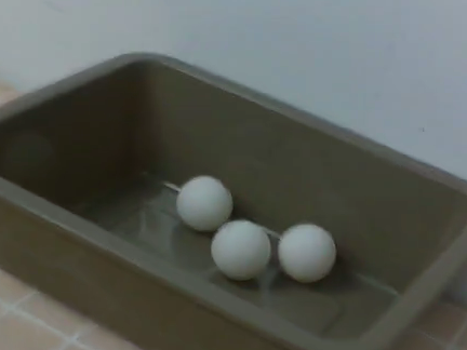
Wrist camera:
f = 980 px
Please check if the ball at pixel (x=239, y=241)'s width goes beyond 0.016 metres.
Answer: Yes
